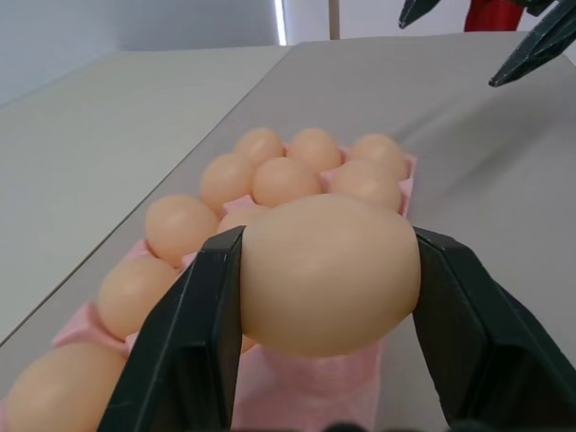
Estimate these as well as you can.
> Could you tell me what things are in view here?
A black gripper holding an egg, more eggs in a pink carton, a grey tabletop, and part of another black gripper with something red near the top right.
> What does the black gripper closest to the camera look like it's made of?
Probably plastic or rubber
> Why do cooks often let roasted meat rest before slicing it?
Resting lets the juices settle back through the meat, so less runs out when it is cut.
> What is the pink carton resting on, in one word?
Table
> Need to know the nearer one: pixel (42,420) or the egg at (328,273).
egg at (328,273)
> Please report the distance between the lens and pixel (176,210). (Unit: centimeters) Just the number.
19.7
